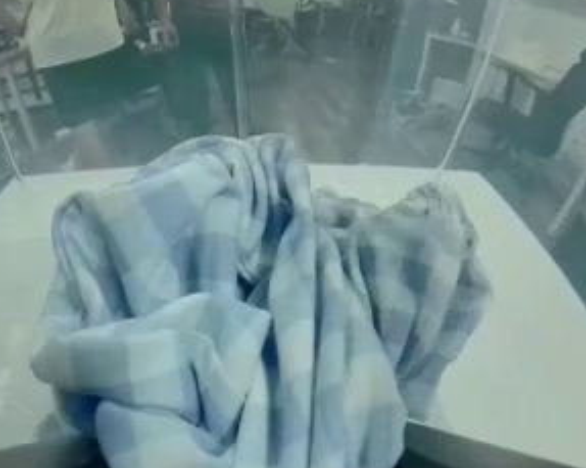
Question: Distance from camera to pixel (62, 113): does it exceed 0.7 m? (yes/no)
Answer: Yes

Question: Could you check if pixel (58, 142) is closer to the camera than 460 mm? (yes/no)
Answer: No

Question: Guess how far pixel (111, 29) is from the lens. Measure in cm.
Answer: About 94 cm

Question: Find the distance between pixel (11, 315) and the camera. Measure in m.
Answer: About 0.48 m

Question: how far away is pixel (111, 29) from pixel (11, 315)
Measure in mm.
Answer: About 1060 mm

